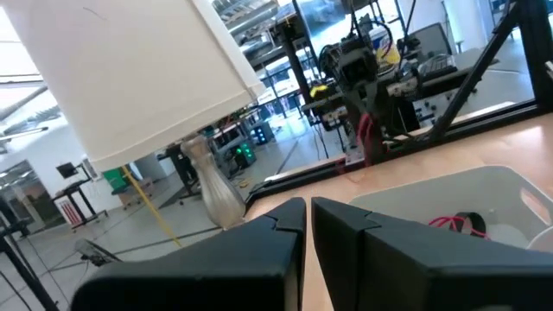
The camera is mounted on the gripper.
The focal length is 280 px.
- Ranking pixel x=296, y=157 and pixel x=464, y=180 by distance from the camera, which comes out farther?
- Of pixel x=296, y=157 and pixel x=464, y=180, the one farther from the camera is pixel x=296, y=157.
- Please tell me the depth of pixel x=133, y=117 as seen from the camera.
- The distance from the camera to pixel x=133, y=117 is 11.3 inches.
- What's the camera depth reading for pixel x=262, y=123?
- The distance between the lens and pixel x=262, y=123 is 192.9 inches.
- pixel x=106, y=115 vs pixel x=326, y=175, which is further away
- Between pixel x=106, y=115 and pixel x=326, y=175, the one lying at greater depth is pixel x=326, y=175.
